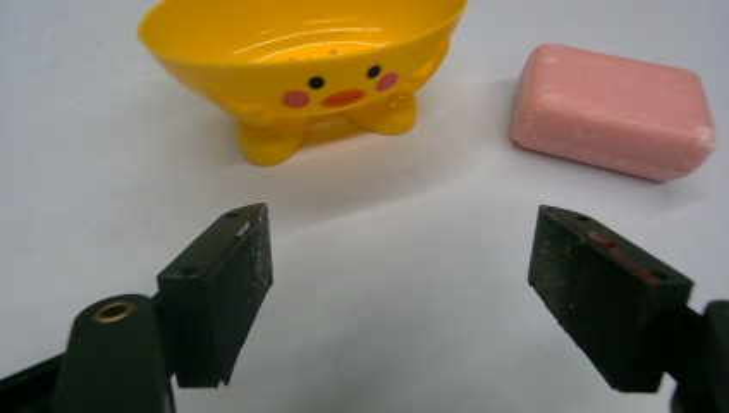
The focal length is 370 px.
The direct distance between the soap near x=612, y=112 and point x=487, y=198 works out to 6.2 cm.
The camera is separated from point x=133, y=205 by 15.5 cm.
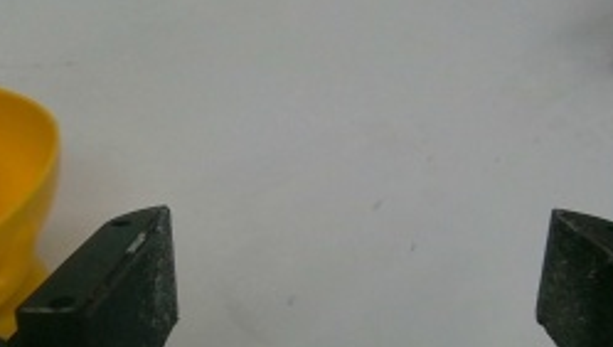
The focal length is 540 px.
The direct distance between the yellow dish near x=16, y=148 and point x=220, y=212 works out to 7.2 cm.
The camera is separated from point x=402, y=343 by 17.4 cm.
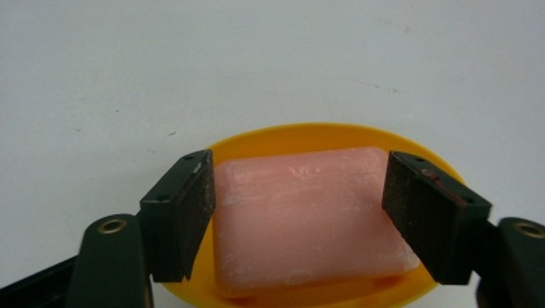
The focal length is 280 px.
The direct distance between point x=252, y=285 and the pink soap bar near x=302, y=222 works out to 2.4 cm.
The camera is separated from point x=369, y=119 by 19.3 cm.
